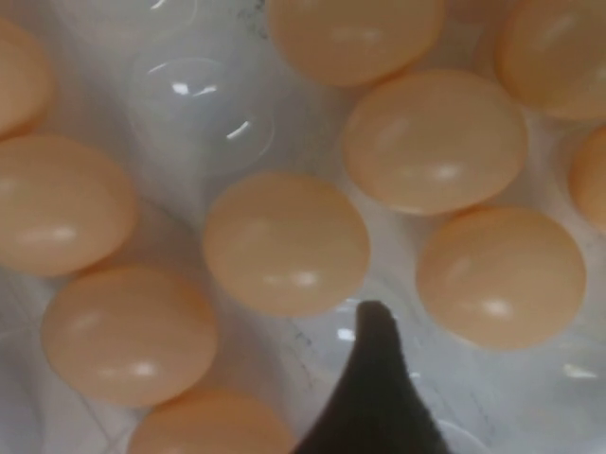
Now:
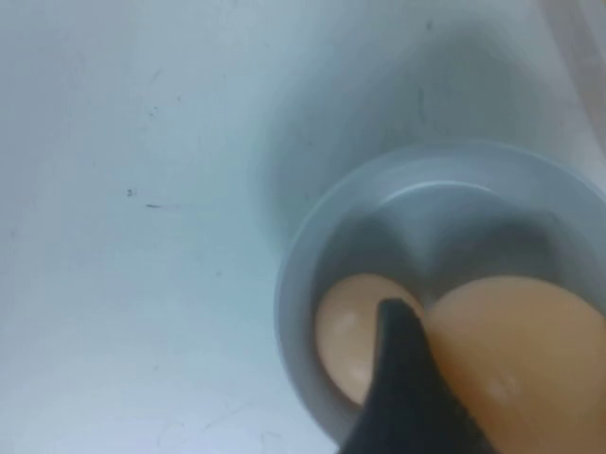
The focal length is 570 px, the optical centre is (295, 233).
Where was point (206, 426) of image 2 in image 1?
out of view
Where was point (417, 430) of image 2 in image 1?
on the gripper
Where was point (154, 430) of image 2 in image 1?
out of view
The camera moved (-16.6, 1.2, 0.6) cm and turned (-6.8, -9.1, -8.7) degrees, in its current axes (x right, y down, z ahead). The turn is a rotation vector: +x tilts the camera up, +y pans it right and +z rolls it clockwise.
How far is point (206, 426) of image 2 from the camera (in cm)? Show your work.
In image 1: out of view, so can't triangulate
Depth ≈ 26.8 cm
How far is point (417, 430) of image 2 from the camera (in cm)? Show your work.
In image 1: it moves with the camera, so can't triangulate
Depth ≈ 6.9 cm
